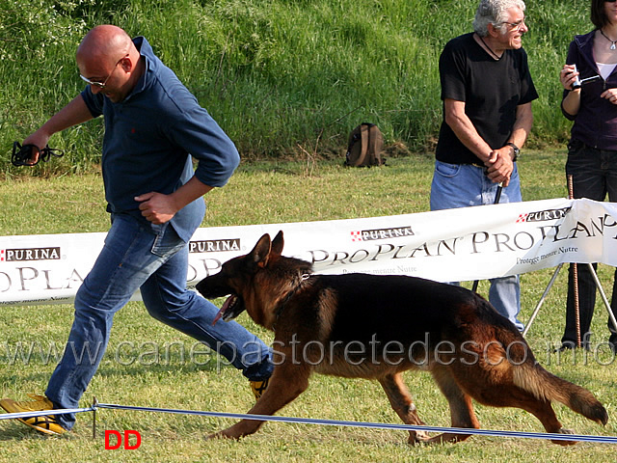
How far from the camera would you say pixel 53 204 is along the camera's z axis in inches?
892

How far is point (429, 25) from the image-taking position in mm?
39907

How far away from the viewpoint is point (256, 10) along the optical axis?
122ft

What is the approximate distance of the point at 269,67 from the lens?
116ft

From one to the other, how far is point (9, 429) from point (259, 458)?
1.56m

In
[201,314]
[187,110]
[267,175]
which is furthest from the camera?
[267,175]

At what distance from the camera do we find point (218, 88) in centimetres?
3294

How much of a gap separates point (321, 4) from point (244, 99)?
770 cm

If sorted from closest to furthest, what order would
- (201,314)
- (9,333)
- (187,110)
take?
(187,110)
(201,314)
(9,333)

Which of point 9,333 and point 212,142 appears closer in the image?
point 212,142

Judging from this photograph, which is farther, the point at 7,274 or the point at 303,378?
the point at 7,274

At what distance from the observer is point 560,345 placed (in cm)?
1130

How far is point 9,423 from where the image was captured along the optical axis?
865 cm

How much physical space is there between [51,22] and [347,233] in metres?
18.3

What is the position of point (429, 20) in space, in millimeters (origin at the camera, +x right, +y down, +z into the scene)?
(2990, -5206, 40220)

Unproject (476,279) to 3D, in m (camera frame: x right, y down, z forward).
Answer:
(1.16, 0.33, 11.20)

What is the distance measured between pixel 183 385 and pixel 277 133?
69.2 ft

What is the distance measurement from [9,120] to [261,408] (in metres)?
21.5

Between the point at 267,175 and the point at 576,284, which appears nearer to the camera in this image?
the point at 576,284

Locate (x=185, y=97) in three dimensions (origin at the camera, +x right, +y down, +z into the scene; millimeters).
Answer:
(-558, -606, 7383)

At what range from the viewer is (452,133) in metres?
10.7

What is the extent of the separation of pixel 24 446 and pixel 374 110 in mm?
25676

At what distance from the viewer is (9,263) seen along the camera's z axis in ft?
33.8
